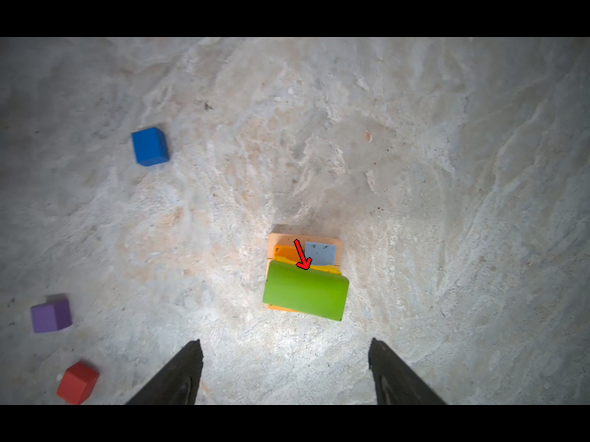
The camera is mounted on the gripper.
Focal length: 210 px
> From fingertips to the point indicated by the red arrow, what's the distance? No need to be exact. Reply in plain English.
From the end effector fingertips to the point indicated by the red arrow it is 7 cm.
